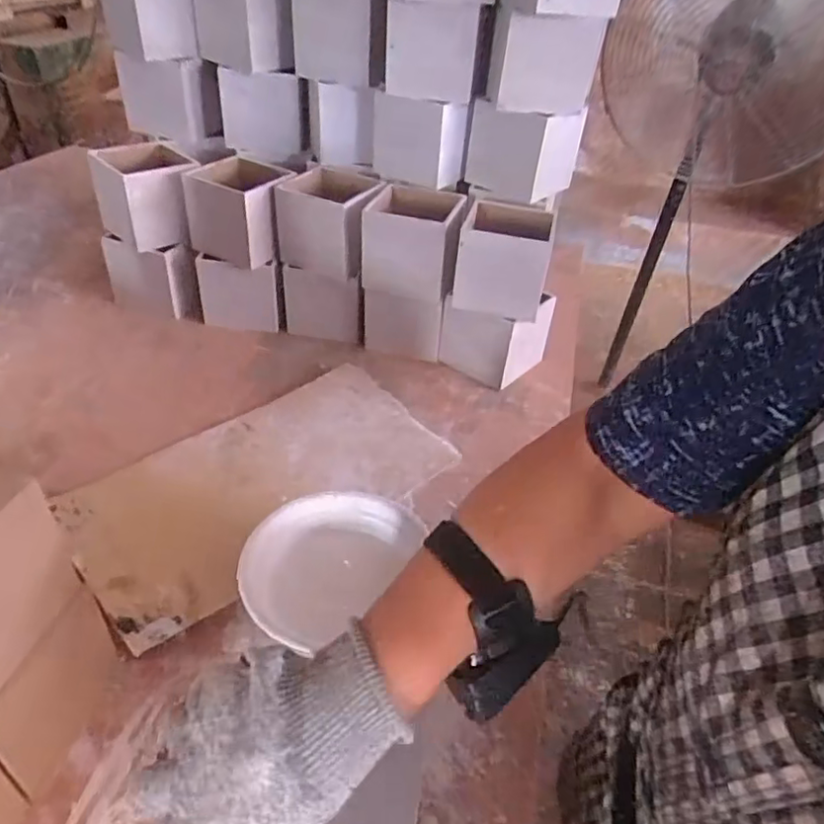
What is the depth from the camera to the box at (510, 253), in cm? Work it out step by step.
Edge pixels: (515, 204), (493, 315)
True span across the line of sight ≈ 14.6 cm
Span in pixels = √((515 − 493)² + (315 − 204)²) = 113 px
Focal length ≈ 620 px
Depth = focal length × true span / span in pixels = 620 × 14.6 / 113 = 80.1 cm
